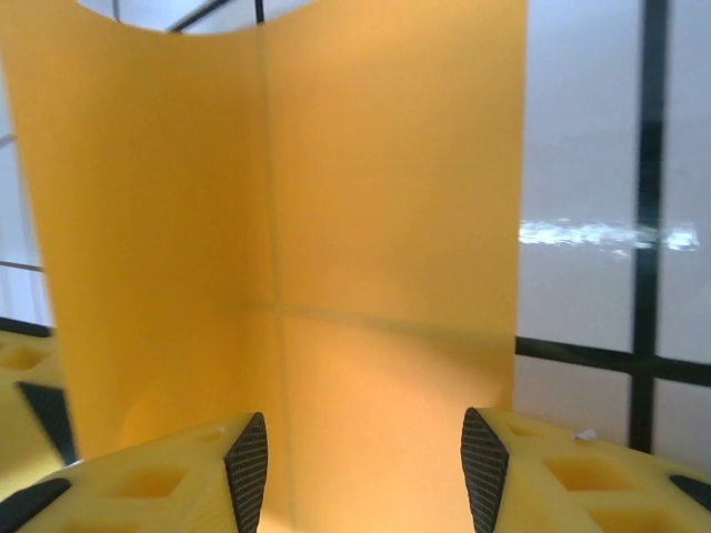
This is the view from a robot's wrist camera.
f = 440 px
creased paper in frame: Yes.
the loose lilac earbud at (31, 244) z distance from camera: Not in view.
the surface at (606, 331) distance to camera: 0.080 meters.
